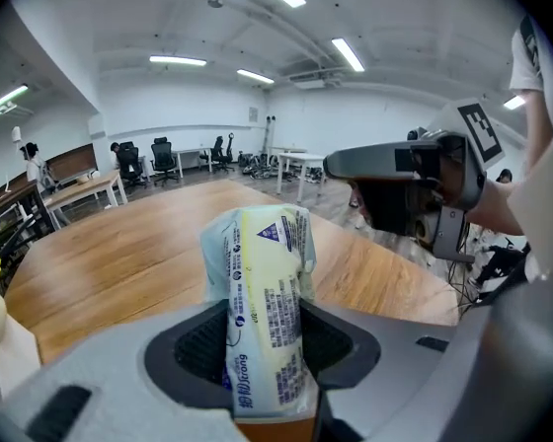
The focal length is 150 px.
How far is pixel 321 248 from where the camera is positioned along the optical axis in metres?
0.357

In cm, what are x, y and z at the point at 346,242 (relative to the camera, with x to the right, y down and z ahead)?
(18.8, 5.6, 38.6)

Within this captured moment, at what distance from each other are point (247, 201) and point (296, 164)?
537.2 centimetres

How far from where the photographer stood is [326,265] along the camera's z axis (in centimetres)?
30.6

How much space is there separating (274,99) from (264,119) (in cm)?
96.0

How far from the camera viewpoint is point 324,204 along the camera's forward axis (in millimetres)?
2916

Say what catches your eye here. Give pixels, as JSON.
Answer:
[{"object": "packet", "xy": [267, 313]}]

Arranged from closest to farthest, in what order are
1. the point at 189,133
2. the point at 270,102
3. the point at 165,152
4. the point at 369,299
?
1. the point at 369,299
2. the point at 165,152
3. the point at 189,133
4. the point at 270,102

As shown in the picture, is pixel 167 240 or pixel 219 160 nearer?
pixel 167 240

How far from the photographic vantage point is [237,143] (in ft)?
17.699

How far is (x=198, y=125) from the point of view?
13.269 feet

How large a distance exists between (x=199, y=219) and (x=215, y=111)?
5.602m

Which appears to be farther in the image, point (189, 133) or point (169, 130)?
point (189, 133)

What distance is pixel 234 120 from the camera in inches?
191.31

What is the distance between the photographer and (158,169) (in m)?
2.962

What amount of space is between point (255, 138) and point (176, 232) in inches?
260.67

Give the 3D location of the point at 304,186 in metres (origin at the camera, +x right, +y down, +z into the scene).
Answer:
(0.719, -0.867, 3.762)

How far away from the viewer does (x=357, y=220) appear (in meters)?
2.452
